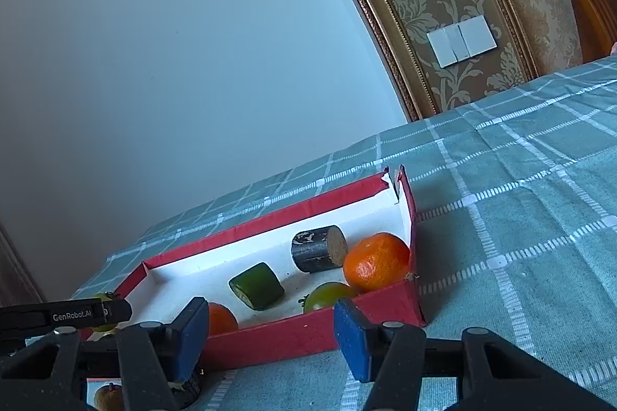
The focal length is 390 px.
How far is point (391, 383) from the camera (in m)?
0.066
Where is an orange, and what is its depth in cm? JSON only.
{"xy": [378, 261], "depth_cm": 22.8}
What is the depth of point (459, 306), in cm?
20.0
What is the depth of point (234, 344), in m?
0.229
